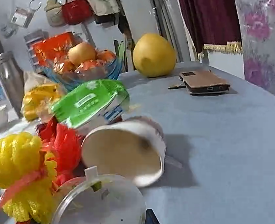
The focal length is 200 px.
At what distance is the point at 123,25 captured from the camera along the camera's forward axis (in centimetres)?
227.6

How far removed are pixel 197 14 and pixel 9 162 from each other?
1135 mm

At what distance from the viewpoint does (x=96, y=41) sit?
238.9cm

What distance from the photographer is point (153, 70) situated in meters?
0.58

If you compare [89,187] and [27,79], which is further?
[27,79]

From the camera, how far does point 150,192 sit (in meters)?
0.18

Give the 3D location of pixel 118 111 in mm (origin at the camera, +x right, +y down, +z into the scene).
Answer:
(-20, -1, 215)

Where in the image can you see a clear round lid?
(97, 223)

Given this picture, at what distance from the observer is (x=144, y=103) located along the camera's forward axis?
16.03 inches

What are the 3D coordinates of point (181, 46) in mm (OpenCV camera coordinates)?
(514, -754, 2200)

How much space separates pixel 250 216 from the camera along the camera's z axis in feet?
0.43

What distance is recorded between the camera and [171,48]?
584 millimetres

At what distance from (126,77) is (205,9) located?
0.59 meters

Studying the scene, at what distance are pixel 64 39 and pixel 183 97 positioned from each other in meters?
1.98

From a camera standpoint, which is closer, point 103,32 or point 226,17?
point 226,17

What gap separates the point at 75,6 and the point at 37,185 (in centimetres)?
246.3

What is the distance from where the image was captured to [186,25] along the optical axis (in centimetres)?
107.6

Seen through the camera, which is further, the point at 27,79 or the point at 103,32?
the point at 103,32
